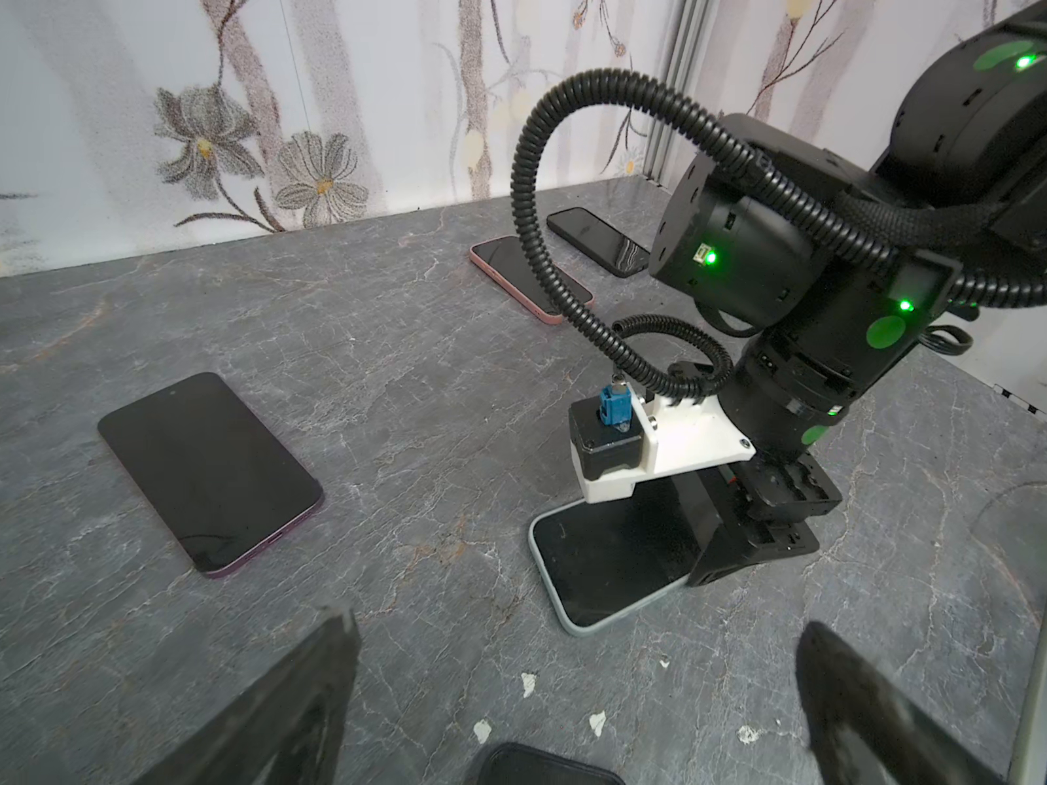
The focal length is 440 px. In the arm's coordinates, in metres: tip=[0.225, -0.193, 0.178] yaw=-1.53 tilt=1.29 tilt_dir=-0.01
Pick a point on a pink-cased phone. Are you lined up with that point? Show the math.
Pink-cased phone: at (512, 290)
Going straight down, the gripper lands at: (510, 779)
Gap right in the image ≈ -0.035 m
Gap up in the image ≈ 0.380 m
Image right, in the arm's axes = (cos(yaw), sin(yaw)) = (cos(-1.53), sin(-1.53)) = (0.041, -0.999)
Image up, in the arm's axes = (-sin(yaw), cos(yaw)) = (0.999, 0.041)
Move = gap right × image right + gap up × image up = -0.035 × (0.041, -0.999) + 0.380 × (0.999, 0.041) = (0.378, 0.051) m
Target = tip + move = (0.225, -0.193) + (0.378, 0.051) = (0.603, -0.142) m
Distance to move = √(0.378² + 0.051²) = 0.381 m
Lined up (within 0.02 m)? 0.381 ≥ 0.02, so no
